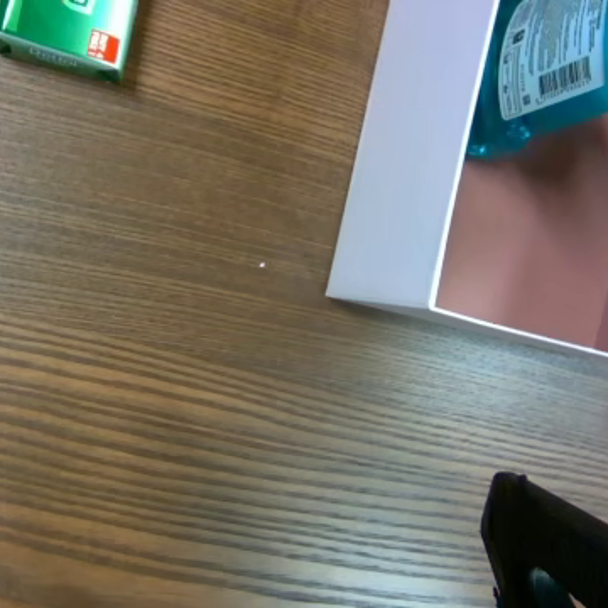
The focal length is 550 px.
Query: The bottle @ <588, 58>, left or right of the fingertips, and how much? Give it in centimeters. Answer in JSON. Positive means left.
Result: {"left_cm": -14.9}
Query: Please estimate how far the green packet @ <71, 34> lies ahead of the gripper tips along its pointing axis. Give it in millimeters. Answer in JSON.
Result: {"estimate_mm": 188}
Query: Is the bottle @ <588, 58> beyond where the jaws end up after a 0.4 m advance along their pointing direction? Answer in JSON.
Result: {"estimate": false}
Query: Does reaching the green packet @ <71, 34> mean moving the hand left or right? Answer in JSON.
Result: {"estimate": "left"}
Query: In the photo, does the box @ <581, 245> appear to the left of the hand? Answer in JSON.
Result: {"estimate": false}
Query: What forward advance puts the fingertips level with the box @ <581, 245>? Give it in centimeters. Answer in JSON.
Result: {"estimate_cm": 24.6}
